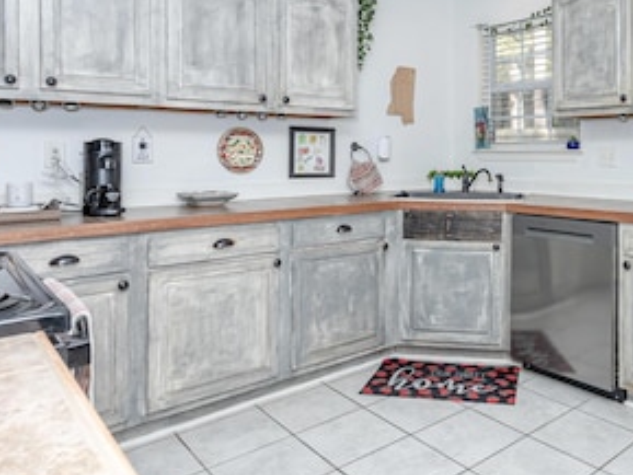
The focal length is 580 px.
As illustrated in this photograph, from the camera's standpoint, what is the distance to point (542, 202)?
9.97ft

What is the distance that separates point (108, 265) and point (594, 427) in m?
2.10

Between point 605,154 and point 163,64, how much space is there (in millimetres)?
2393

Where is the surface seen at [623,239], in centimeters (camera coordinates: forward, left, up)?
(242, -139, -2)

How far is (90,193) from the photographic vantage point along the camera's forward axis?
2.86 meters

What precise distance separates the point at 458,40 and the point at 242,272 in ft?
7.93

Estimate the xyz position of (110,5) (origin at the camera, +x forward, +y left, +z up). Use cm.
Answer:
(274, 86, 103)

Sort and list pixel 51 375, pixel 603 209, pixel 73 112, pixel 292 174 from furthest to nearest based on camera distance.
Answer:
pixel 292 174 → pixel 73 112 → pixel 603 209 → pixel 51 375

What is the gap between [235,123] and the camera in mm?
3401

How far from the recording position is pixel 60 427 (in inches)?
29.7

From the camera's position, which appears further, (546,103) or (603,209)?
(546,103)

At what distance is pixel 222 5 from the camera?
2.95 m

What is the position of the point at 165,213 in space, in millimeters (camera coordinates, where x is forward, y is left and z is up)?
(2837, 624, 127)

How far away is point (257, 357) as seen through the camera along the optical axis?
2.92 meters

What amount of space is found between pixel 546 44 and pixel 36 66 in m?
2.72

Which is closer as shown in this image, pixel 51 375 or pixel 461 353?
pixel 51 375

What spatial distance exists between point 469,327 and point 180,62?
197 cm

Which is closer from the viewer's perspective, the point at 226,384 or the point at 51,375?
the point at 51,375

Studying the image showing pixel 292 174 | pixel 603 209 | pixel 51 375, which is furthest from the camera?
pixel 292 174

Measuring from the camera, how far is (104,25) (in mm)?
2742

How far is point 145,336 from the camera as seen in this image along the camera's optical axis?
2689mm

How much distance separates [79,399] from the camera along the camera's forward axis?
85 centimetres

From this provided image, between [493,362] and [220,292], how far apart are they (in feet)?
4.90
